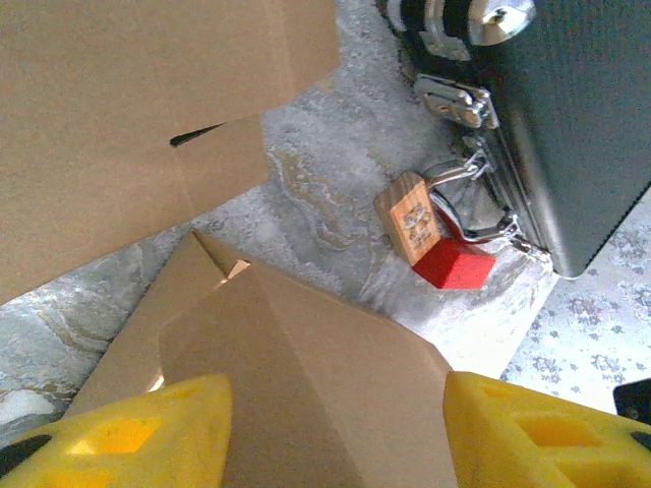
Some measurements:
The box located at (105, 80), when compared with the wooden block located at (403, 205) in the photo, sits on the left.
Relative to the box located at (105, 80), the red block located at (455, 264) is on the right in the image.
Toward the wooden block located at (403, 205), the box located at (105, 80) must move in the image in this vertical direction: down.
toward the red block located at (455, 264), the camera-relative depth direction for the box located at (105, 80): farther
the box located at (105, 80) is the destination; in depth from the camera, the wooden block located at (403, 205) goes closer
